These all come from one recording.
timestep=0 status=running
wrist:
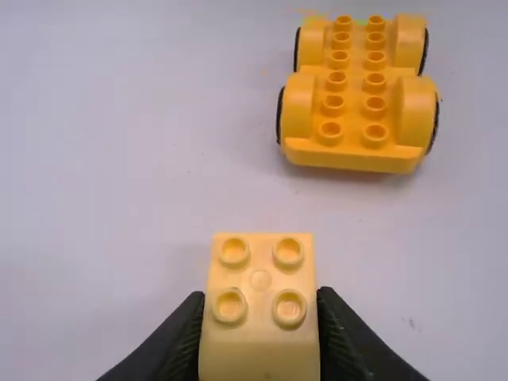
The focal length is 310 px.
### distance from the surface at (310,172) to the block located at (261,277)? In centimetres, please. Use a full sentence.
A straight line from the surface at (310,172) to the block located at (261,277) would be 6.1 cm long.

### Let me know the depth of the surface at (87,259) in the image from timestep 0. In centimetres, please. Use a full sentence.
The distance from the camera to the surface at (87,259) in the image from timestep 0 comes out to 12.5 cm.

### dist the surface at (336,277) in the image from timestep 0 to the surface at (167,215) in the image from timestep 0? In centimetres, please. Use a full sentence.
The surface at (167,215) in the image from timestep 0 lies at a distance from the surface at (336,277) in the image from timestep 0 of about 7.3 cm.

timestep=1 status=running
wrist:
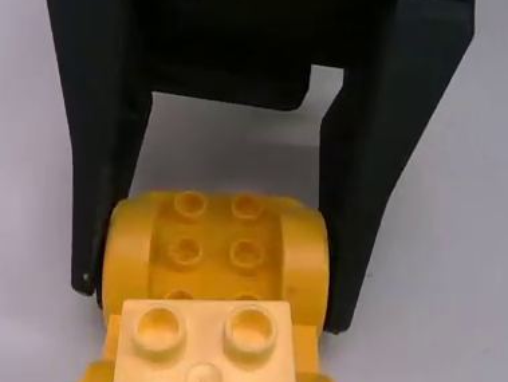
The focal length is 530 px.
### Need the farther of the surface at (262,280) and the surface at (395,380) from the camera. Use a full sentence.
Ranking the surface at (262,280) and the surface at (395,380) by depth, the farther comes out as the surface at (395,380).

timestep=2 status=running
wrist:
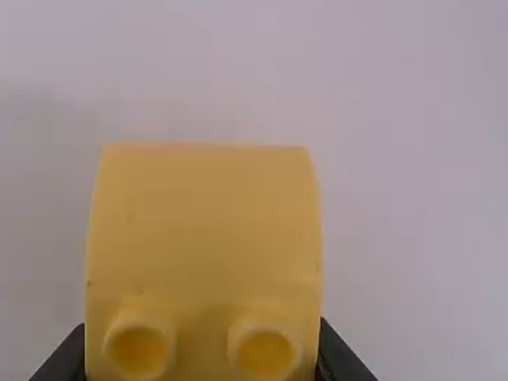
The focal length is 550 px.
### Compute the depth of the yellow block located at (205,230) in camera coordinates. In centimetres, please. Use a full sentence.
The yellow block located at (205,230) has a depth from the camera of 7.0 cm.

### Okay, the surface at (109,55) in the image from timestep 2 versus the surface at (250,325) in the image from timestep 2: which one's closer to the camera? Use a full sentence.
The nearer to the camera, of the surface at (109,55) in the image from timestep 2 and the surface at (250,325) in the image from timestep 2, is the surface at (250,325) in the image from timestep 2.

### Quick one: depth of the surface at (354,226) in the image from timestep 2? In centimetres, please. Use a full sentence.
The photo places the surface at (354,226) in the image from timestep 2 at a depth of 14.6 cm.

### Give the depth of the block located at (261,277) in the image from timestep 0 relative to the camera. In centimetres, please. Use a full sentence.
The distance from the camera to the block located at (261,277) in the image from timestep 0 is 9.1 cm.

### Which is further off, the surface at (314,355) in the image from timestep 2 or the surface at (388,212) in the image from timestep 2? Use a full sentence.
In terms of distance to the camera, between the surface at (314,355) in the image from timestep 2 and the surface at (388,212) in the image from timestep 2 the larger belongs to the surface at (388,212) in the image from timestep 2.

